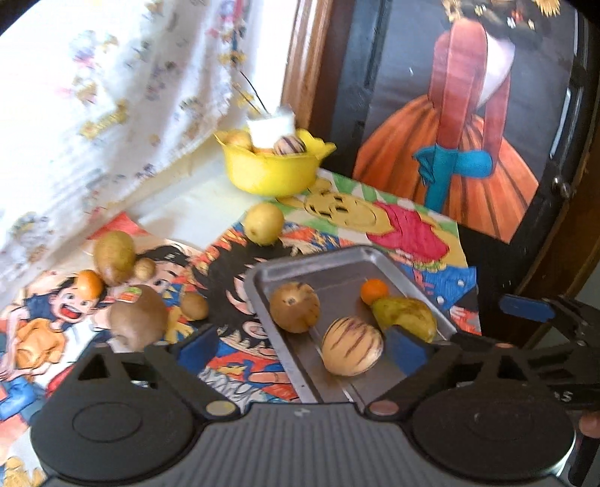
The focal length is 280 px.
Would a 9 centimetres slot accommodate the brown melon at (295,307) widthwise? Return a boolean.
true
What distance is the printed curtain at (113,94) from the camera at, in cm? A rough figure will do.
about 20 centimetres
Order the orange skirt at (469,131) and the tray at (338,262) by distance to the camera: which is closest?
the tray
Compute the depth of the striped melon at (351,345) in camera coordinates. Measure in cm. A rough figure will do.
about 22 centimetres
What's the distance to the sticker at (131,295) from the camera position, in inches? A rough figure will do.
about 8 inches
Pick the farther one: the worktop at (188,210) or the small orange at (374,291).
the worktop
